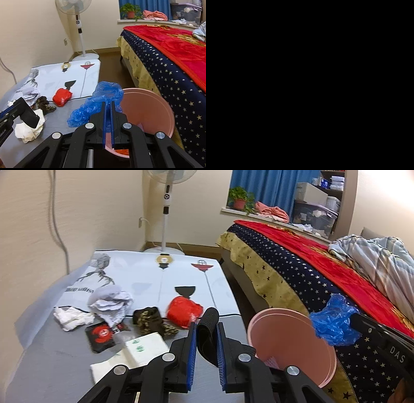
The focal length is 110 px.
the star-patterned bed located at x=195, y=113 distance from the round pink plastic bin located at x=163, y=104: 14.8 centimetres.
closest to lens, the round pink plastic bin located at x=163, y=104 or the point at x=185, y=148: The point at x=185, y=148.
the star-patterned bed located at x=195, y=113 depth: 16.2 centimetres.
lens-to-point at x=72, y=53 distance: 156.9 centimetres.
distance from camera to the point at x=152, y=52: 38.6 centimetres.
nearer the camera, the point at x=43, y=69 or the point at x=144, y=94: The point at x=144, y=94.
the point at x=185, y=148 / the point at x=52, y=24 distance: 132.3 centimetres.
